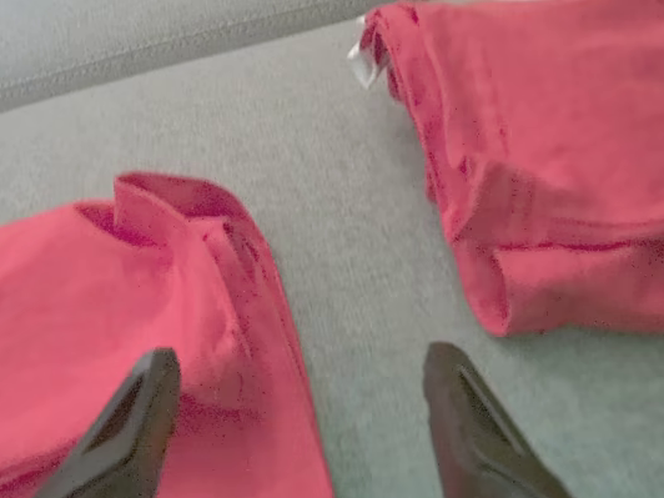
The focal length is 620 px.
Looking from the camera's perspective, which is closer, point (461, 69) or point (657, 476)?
point (657, 476)

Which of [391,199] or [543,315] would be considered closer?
[543,315]

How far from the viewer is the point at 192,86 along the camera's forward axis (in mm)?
317

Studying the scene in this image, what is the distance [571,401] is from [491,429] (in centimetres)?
6.8

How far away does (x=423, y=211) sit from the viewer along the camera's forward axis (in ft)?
0.68

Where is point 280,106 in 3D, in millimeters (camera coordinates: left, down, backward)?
(23, -62, -279)

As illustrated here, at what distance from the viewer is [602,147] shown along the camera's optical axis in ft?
0.53

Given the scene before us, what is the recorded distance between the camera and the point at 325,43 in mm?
341

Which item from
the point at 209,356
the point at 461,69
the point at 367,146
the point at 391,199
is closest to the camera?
the point at 209,356

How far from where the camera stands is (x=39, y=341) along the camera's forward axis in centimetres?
16.0

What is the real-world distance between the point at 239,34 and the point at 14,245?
14.38 inches

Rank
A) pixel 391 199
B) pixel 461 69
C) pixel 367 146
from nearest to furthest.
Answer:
1. pixel 461 69
2. pixel 391 199
3. pixel 367 146

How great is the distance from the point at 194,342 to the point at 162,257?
4.1 cm

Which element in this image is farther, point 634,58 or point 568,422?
point 634,58

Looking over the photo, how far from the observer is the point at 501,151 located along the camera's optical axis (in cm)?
16.0

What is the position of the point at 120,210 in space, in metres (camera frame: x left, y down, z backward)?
(0.060, -0.011, -0.172)

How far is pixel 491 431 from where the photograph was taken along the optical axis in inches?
3.53

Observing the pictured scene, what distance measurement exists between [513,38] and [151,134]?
0.16m

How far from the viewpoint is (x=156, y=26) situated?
502 mm

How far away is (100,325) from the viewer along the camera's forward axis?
161 millimetres

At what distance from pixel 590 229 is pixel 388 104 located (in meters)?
0.13

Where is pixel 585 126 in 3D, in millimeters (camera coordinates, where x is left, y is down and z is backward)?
(-65, -31, -165)

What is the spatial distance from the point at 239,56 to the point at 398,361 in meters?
0.24
